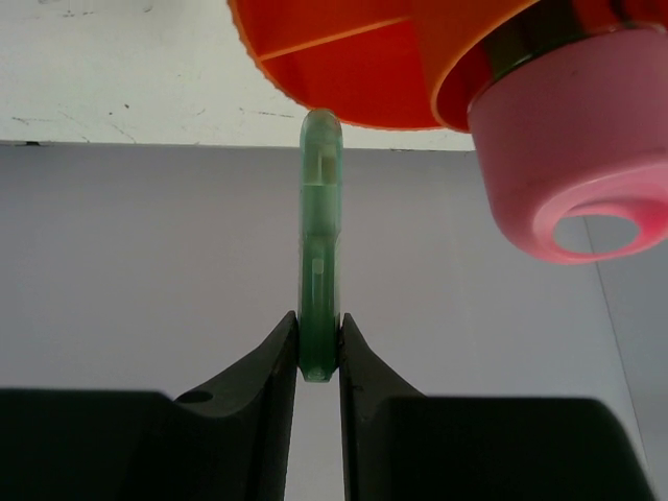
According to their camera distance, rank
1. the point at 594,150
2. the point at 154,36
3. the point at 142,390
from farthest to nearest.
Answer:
the point at 154,36 > the point at 594,150 > the point at 142,390

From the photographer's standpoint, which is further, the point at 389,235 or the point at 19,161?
the point at 389,235

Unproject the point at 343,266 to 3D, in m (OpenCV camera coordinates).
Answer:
(0.010, 0.010, 0.429)

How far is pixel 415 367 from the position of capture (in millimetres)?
442

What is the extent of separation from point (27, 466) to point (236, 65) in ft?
0.80

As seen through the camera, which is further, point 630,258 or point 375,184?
point 630,258

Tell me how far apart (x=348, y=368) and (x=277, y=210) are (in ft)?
1.12

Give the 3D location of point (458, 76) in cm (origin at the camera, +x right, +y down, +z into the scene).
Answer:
(3.1, -4.4, 10.0)

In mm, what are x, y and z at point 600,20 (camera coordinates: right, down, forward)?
(50, -44, 76)

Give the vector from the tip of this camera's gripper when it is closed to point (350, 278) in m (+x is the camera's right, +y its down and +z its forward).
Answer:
(0.023, 0.006, 0.282)

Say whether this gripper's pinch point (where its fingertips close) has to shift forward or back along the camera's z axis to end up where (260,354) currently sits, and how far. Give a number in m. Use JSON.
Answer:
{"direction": "back", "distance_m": 0.058}

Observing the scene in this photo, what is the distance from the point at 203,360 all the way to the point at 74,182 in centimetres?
19.2

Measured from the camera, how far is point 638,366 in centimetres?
54.5

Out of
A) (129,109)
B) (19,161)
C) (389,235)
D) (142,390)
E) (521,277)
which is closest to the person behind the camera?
(142,390)

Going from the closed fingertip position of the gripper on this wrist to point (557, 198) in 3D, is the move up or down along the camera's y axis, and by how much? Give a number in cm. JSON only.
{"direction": "up", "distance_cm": 2.8}

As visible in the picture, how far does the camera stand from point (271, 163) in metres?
0.42

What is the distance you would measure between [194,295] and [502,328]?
35.6 cm

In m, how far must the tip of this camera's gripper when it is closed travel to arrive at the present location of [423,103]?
0.09

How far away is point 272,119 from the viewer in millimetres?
295

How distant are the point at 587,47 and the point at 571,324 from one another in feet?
1.80

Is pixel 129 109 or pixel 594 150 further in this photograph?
pixel 129 109

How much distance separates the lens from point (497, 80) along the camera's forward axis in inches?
3.39

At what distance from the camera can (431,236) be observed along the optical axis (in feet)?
1.56

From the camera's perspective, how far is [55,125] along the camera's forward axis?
258 mm

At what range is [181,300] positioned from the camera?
1.209ft

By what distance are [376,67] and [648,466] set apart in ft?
2.16

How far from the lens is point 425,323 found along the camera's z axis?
0.46 meters
